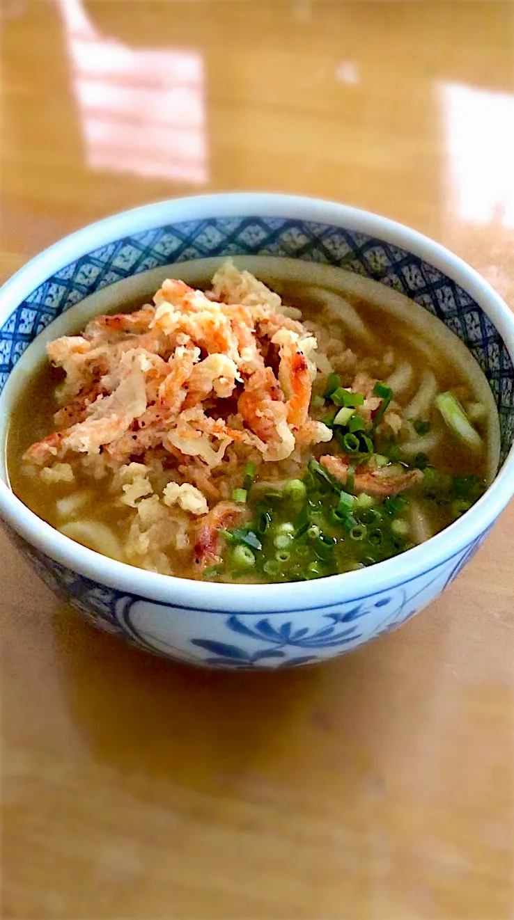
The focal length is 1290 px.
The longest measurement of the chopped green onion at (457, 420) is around 2.2 cm.
